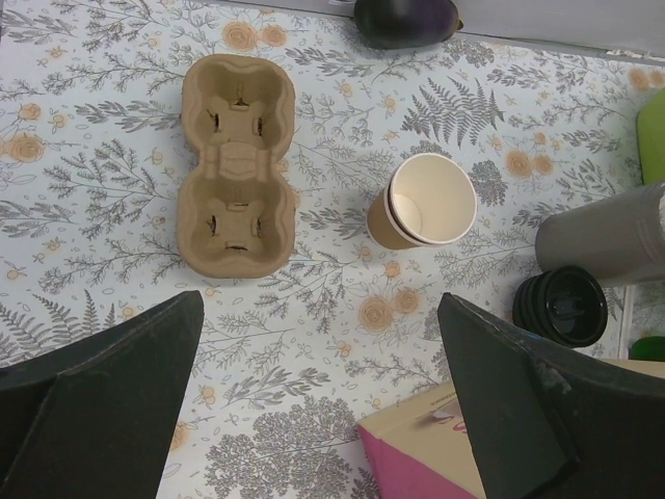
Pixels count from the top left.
- end effector lateral offset to the aubergine: Right: 3 inches.
- tool tip to the aubergine along axis: 16 inches.
